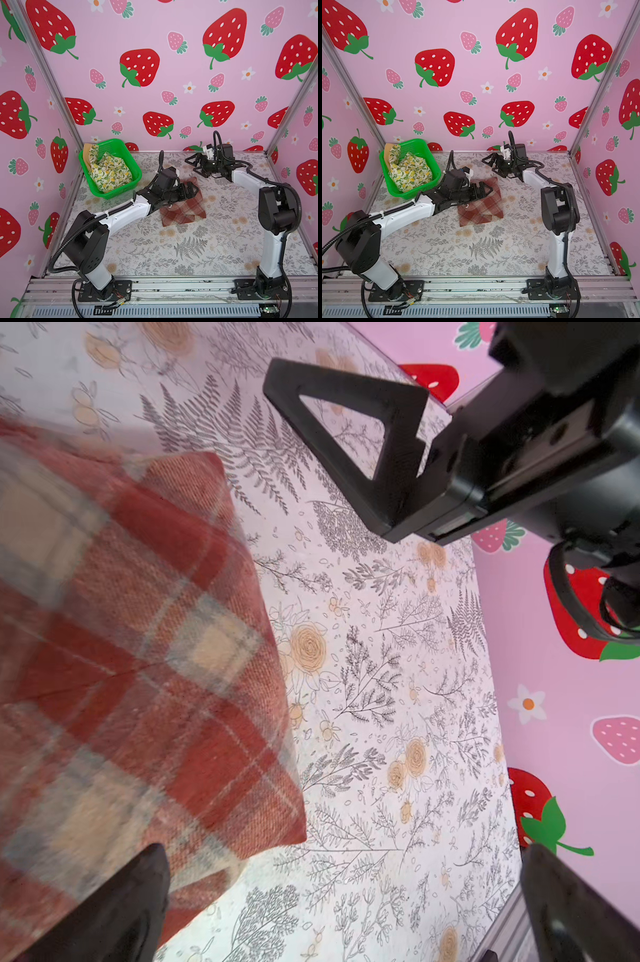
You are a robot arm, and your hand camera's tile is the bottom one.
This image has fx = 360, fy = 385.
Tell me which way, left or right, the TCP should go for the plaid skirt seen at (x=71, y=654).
Left
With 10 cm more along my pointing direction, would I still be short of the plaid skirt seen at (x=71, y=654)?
No
